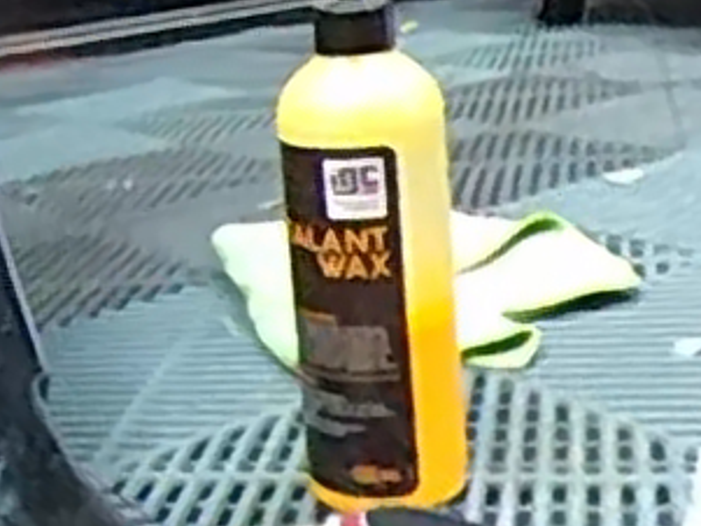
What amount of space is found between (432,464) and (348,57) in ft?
0.528

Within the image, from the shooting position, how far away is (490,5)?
2183mm

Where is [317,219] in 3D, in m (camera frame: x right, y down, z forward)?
(-0.012, -0.016, 0.574)

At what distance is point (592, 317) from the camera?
79.1cm

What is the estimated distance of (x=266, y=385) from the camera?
29.22 inches

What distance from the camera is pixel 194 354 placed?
2.598 ft

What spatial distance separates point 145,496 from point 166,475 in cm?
1.9

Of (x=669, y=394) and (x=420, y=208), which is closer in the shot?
(x=420, y=208)

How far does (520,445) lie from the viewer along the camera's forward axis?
2.193 feet

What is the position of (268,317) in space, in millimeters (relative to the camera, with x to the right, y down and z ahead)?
(-42, 28, 800)

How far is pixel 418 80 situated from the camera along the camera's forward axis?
0.578 m

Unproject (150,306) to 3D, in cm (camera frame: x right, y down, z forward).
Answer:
(-11.4, 2.4, 87.3)

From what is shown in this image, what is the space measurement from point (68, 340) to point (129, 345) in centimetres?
3.7

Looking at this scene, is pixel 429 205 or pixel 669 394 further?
pixel 669 394

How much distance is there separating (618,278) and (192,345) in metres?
0.231

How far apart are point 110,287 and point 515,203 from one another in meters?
0.289

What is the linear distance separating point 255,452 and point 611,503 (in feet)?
0.511

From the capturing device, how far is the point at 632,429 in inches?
26.15

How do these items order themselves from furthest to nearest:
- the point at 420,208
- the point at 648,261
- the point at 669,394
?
the point at 648,261 > the point at 669,394 > the point at 420,208

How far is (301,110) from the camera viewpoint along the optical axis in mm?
565

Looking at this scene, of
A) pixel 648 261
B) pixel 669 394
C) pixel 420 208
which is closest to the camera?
pixel 420 208

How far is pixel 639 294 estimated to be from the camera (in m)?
0.819

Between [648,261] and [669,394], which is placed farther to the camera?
[648,261]
